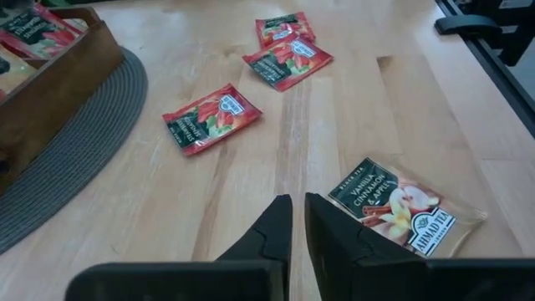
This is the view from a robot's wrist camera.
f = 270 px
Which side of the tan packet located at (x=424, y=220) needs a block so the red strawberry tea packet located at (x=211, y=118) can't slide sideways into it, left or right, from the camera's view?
left
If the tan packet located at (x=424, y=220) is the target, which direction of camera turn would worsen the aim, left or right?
left
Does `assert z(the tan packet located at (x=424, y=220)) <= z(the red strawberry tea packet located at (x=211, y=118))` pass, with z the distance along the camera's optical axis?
yes
